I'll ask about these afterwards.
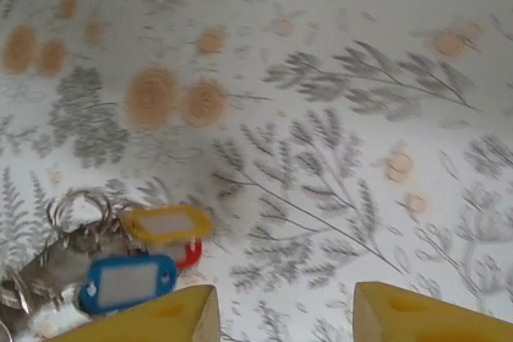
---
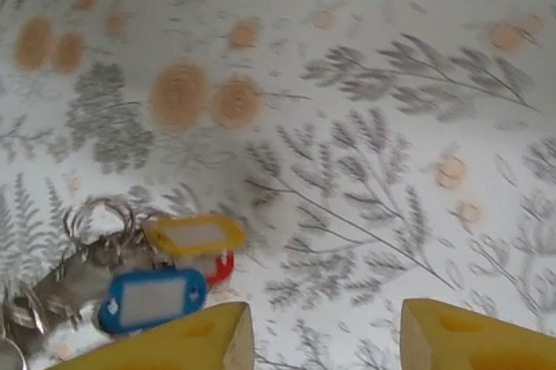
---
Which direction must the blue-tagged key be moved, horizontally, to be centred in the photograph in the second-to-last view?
Right
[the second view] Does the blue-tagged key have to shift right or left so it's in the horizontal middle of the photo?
Right
